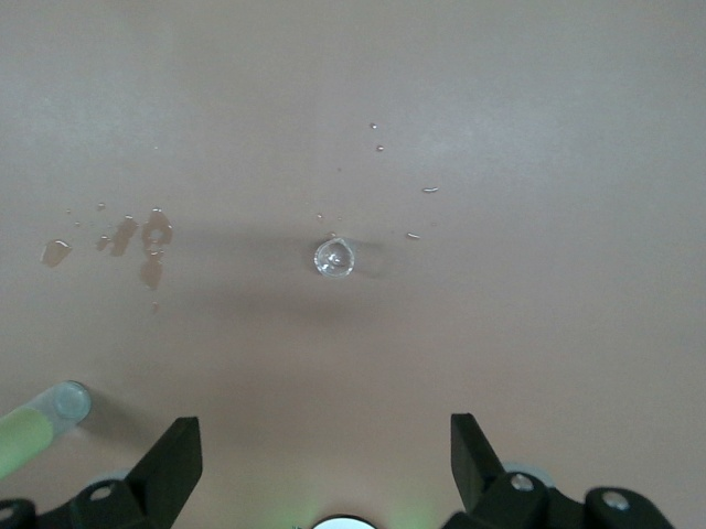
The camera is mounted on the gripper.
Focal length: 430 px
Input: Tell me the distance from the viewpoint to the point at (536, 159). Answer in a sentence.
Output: The depth is 56.4 cm.
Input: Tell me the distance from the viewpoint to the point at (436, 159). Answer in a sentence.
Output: The depth is 57.6 cm.
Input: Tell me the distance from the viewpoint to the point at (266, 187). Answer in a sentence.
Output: The depth is 60.4 cm.
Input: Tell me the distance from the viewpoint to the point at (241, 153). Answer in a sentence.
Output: The depth is 59.8 cm.
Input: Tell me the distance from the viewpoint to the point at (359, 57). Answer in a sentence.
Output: The depth is 55.9 cm.
